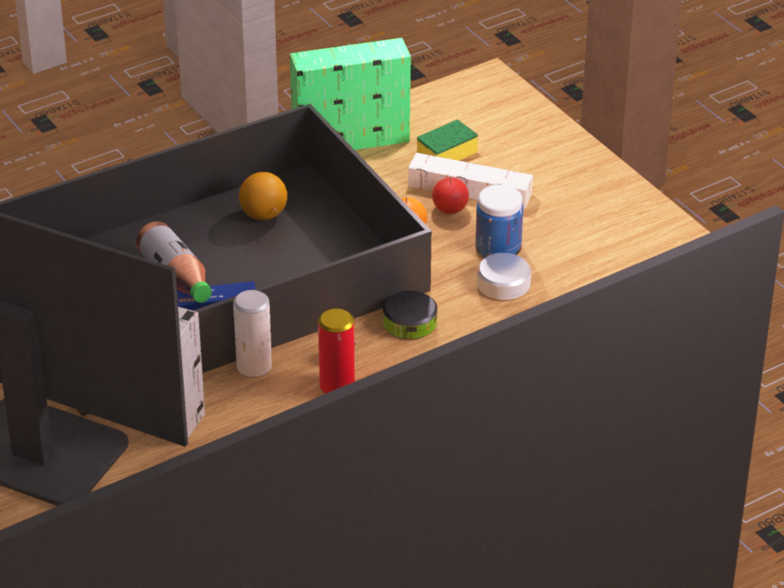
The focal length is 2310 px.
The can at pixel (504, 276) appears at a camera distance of 12 ft.
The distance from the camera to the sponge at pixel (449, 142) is 13 ft.
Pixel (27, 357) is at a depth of 11 ft.
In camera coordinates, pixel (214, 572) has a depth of 11 ft.
